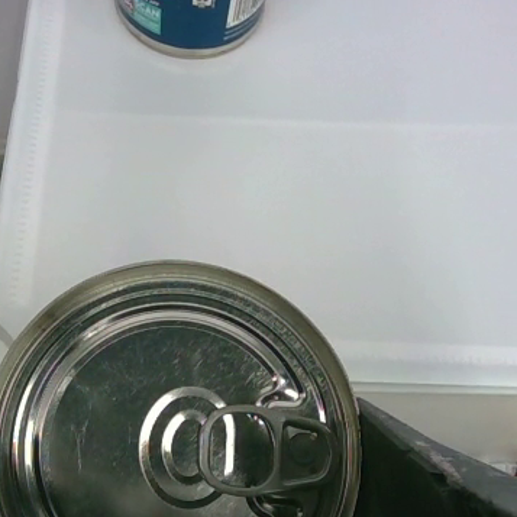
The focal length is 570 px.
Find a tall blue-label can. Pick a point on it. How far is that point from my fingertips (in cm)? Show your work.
Where the fingertips would meet: at (175, 409), depth ~ 14.9 cm
Tall blue-label can: at (180, 22), depth ~ 28.2 cm
Ahead = object depth - fingertip depth = 28.2 - 14.9 = 13.3 cm
Right of the fingertips ~ 0.0 cm
Down from the fingertips ~ -17.7 cm
Total distance = sqrt(ahead**2 + right**2 + down**2) = sqrt(13.3**2 + 0.0**2 + (-17.7)**2) = 22.1 cm
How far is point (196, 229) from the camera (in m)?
0.269
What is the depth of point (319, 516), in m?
0.113
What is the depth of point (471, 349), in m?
0.253
